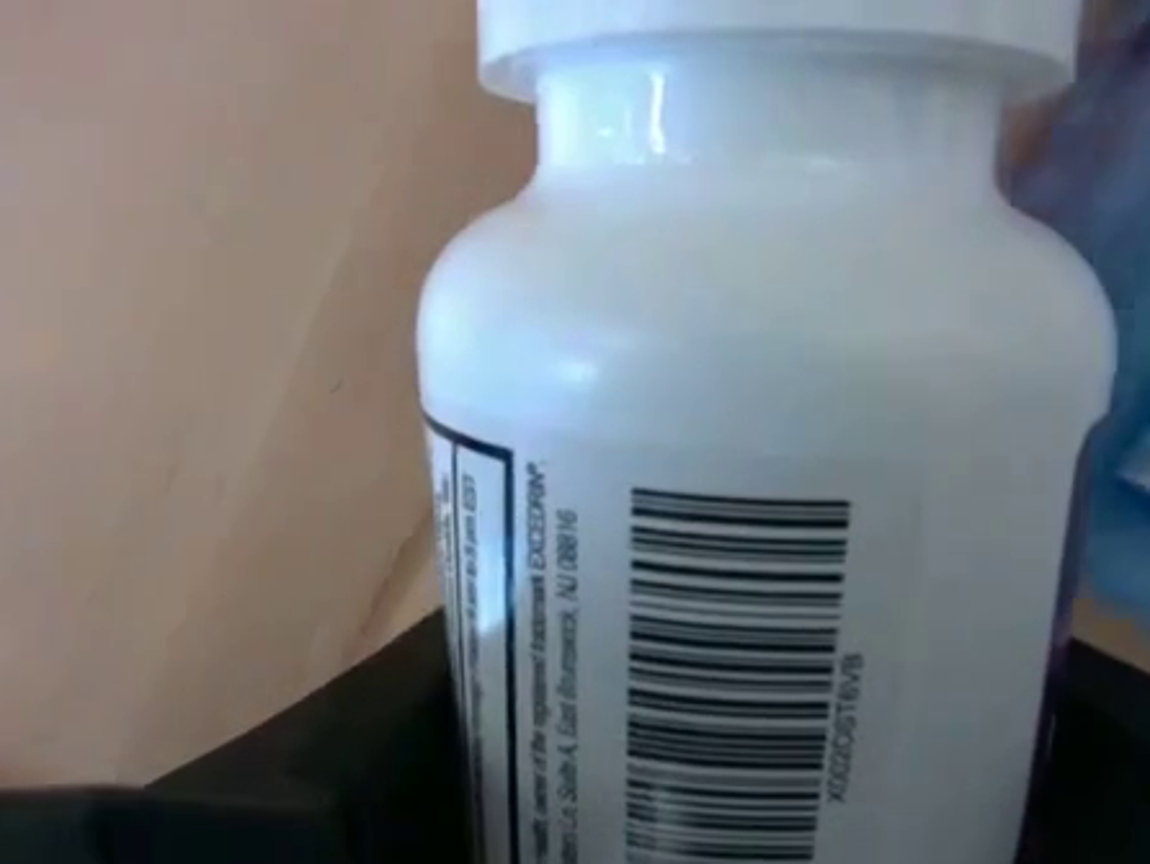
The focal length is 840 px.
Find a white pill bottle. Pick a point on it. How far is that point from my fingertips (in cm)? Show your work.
Where the fingertips would meet: pixel (724, 618), depth ≈ 11.0 cm
White pill bottle: pixel (769, 465), depth ≈ 5.6 cm
Ahead = object depth - fingertip depth = 5.6 - 11.0 = -5.4 cm
Right of the fingertips ≈ -0.2 cm
Down from the fingertips ≈ -2.0 cm
Straight-line distance = √(ahead² + right² + down²) = √((-5.4)² + (-0.2)² + (-2.0)²) = 5.8 cm
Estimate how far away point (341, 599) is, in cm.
15.7
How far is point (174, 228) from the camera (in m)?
0.135
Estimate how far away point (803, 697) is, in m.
0.061
